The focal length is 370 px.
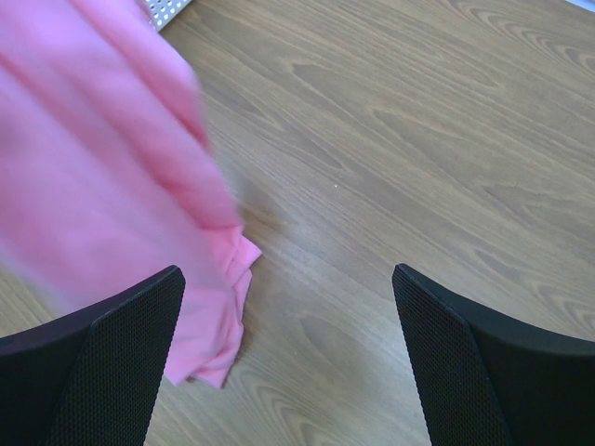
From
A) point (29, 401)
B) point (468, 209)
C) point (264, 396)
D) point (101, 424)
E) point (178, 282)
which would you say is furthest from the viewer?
point (468, 209)

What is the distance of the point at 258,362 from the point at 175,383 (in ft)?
0.23

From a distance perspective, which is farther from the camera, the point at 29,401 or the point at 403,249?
the point at 403,249

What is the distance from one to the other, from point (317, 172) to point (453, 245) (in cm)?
14.6

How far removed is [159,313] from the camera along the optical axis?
12.7cm

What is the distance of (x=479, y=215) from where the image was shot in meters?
0.34

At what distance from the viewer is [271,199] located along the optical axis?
14.40 inches

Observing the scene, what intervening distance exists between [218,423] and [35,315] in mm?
211

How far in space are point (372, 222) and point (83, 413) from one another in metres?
0.29

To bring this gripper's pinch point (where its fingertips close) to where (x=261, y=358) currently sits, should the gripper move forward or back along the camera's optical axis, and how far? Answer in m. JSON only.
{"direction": "forward", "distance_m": 0.172}

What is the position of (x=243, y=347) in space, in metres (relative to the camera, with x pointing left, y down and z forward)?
(0.050, 0.109, 0.326)

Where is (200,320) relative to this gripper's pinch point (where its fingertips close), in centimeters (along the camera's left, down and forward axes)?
(7.3, 5.6, 14.2)

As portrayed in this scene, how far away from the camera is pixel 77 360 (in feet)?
0.27

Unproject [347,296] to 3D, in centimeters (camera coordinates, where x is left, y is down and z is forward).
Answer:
(-4.3, 6.4, 32.9)

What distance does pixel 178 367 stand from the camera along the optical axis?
301 millimetres

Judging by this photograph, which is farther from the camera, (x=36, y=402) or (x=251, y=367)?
(x=251, y=367)

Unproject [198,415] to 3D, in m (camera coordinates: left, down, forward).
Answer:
(0.086, 0.163, 0.313)

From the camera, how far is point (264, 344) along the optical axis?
0.33m

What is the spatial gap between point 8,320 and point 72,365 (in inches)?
14.62

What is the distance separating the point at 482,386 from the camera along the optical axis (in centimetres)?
7.8

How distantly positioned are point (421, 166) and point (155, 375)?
309mm

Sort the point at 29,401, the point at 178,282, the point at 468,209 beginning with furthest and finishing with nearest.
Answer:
the point at 468,209, the point at 178,282, the point at 29,401

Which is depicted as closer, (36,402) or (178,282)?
(36,402)

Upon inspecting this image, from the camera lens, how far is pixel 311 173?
370 mm

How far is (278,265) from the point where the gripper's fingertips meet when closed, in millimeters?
197

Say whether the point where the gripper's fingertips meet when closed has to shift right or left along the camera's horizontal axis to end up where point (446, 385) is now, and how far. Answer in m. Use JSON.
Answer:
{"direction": "right", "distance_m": 0.045}

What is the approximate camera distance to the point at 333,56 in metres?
0.41
